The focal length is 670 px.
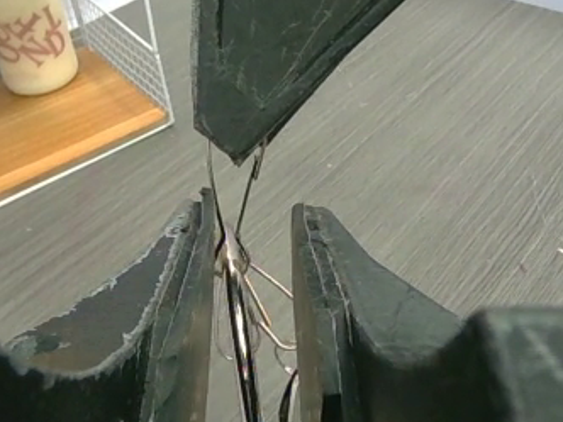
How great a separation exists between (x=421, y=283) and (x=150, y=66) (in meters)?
0.322

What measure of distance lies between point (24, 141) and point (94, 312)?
0.555 meters

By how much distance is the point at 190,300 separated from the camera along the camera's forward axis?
0.340ft

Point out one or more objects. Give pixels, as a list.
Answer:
- keyring (234,314)

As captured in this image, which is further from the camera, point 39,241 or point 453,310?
point 39,241

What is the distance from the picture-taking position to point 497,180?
534 millimetres

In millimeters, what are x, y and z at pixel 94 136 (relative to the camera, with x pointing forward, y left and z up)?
(594, 169, 68)

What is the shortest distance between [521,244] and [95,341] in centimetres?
45.0

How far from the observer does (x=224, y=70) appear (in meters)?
0.125

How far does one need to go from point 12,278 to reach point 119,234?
0.271ft

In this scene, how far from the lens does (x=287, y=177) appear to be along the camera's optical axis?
1.815ft

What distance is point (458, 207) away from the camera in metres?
0.514

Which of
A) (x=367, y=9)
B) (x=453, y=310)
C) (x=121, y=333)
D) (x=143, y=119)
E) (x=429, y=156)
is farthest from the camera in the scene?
(x=143, y=119)

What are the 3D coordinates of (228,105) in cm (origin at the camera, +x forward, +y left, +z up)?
(12.6, 1.0, 2.0)

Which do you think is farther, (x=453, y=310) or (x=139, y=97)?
(x=139, y=97)

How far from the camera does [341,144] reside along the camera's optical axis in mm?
581

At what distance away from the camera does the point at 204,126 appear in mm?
127

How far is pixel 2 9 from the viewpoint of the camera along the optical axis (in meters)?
0.584
